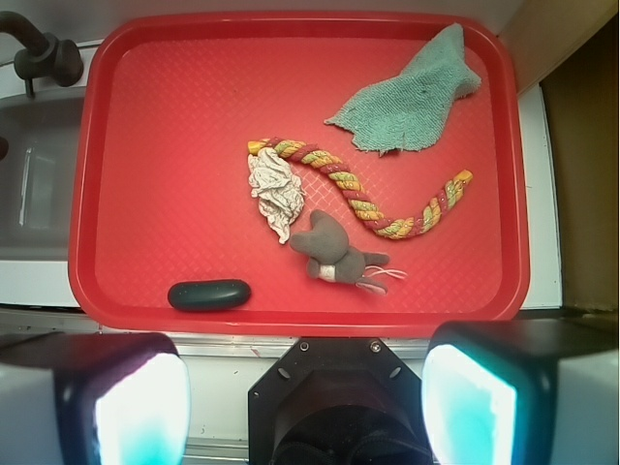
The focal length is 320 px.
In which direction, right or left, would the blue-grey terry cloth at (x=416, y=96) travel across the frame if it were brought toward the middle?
left

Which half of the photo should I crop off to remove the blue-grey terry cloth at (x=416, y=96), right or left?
right

